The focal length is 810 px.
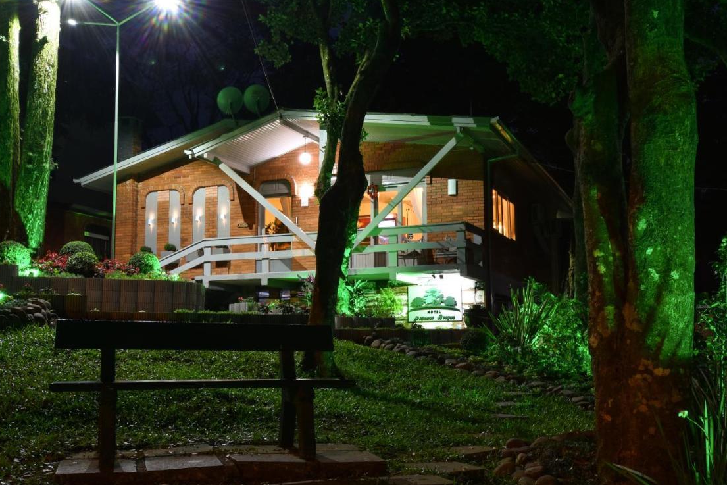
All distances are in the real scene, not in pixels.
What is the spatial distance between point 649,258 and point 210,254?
63.5ft

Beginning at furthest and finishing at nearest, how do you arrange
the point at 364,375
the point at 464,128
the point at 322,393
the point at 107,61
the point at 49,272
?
the point at 107,61 → the point at 464,128 → the point at 49,272 → the point at 364,375 → the point at 322,393

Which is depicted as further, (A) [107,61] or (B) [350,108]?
(A) [107,61]

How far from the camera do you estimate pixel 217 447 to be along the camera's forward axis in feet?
19.6

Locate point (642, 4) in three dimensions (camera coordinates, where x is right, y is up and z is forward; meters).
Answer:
(2.01, 1.71, 5.86)

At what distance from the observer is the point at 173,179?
86.8 ft

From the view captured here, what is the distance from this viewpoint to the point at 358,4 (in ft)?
53.4

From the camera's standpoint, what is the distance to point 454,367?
1271 centimetres

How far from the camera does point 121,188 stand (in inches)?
1056

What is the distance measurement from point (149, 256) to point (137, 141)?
34.7 ft

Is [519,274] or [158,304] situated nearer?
[158,304]

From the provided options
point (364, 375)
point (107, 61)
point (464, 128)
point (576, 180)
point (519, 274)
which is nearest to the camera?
point (364, 375)

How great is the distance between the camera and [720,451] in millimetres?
4394

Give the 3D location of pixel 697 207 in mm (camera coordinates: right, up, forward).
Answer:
(14691, 1535, 35681)

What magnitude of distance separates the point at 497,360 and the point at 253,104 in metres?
14.3

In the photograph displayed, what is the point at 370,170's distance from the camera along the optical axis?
78.7 feet

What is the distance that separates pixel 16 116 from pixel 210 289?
24.5ft

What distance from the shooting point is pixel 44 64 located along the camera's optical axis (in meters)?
19.5

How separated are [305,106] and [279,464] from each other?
101 feet

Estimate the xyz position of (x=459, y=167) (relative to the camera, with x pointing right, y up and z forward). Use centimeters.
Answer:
(270, 211, 2286)

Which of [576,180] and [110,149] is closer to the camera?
[576,180]

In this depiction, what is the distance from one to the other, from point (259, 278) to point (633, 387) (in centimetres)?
1841

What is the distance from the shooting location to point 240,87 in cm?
3917
